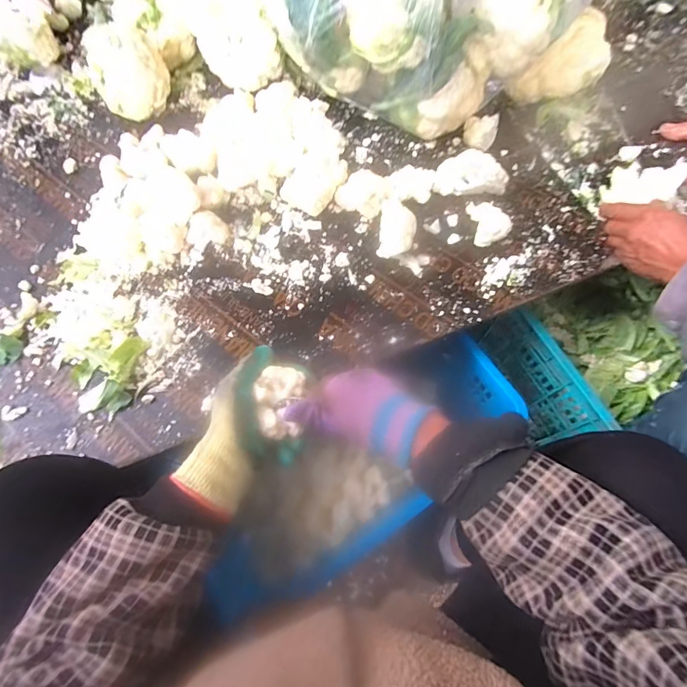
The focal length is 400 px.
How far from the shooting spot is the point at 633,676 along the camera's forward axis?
0.235 metres

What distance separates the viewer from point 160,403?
540 mm

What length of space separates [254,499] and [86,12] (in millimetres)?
1078

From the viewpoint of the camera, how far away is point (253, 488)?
720 millimetres

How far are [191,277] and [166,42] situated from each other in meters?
0.473

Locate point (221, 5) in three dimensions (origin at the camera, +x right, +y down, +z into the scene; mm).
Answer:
(-199, -548, 654)

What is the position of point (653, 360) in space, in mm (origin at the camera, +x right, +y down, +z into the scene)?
(586, 33, 763)

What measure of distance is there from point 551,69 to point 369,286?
504 millimetres

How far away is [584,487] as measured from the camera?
0.333 metres

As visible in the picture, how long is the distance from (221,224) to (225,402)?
332mm

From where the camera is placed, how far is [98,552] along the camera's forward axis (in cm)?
32.9

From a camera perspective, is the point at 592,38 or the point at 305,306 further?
the point at 592,38

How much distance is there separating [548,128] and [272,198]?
52.5cm

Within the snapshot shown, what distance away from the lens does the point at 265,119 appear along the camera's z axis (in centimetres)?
69.6

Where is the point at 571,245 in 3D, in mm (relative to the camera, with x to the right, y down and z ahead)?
(356, -153, 629)

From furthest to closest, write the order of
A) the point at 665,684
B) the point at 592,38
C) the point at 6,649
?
the point at 592,38 > the point at 6,649 > the point at 665,684

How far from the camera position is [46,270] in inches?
24.67

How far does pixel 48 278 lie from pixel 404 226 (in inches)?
21.66

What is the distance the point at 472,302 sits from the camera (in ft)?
1.921

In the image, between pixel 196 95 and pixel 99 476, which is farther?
pixel 196 95

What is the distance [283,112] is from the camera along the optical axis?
69.8 centimetres

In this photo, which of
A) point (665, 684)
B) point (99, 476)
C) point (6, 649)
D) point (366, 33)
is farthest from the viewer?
point (366, 33)

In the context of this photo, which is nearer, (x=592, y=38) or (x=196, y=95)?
(x=592, y=38)
